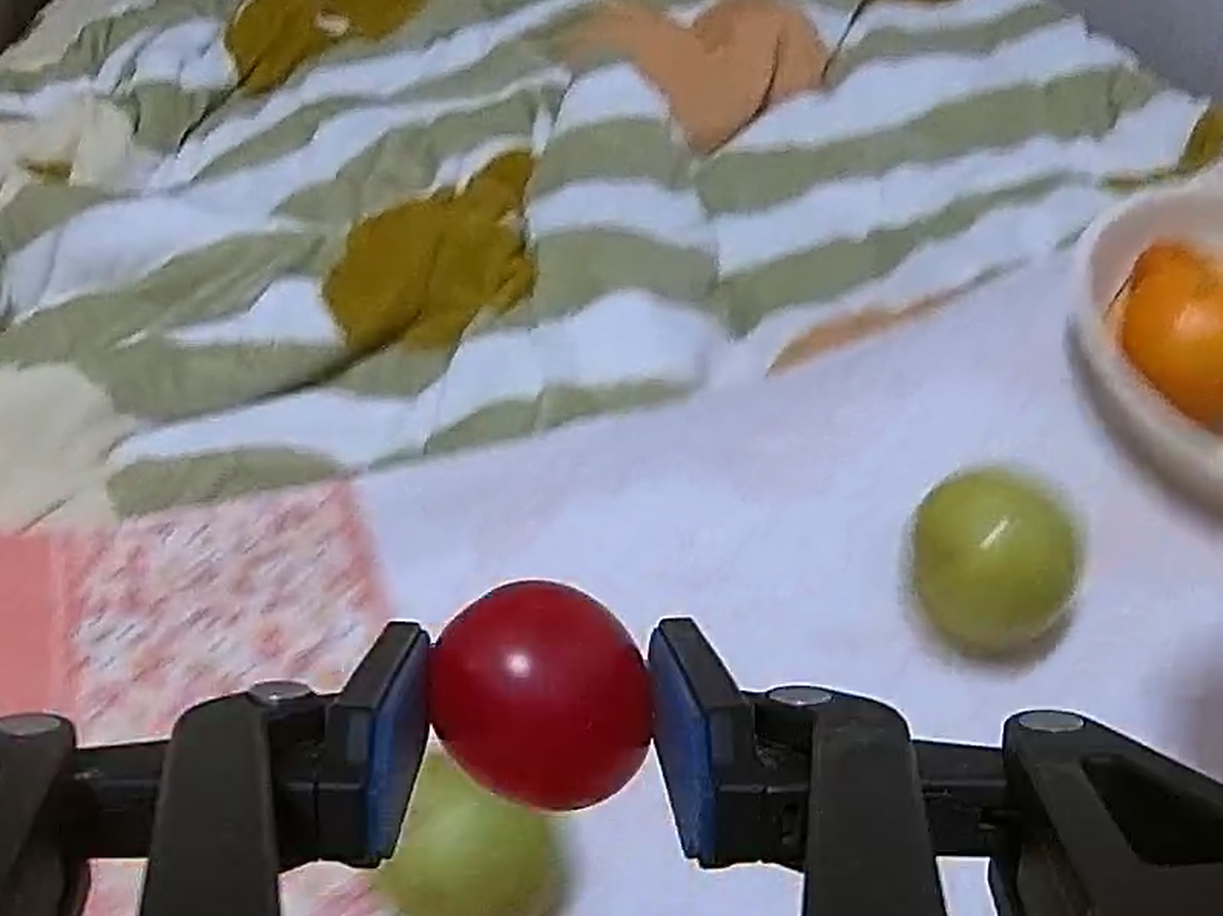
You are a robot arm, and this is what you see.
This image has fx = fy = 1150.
**Question:** Counting objects from the left edge of the photo, would the red fruit @ <536, 682> be counted before the green apple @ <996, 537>?
a: yes
b: no
**Answer:** a

**Question:** Shifting my gaze from the red fruit @ <536, 682> to the green apple in this shot, do my eyes move left or right?
a: left
b: right
**Answer:** b

**Question:** Which of the red fruit @ <536, 682> or the green apple could be photographed in full against the smaller backdrop?
a: the red fruit
b: the green apple
**Answer:** a

**Question:** If you resized a life-size image of the green apple to match the actual dimensions of the red fruit @ <536, 682>, would you be shrinking it?
a: no
b: yes
**Answer:** b

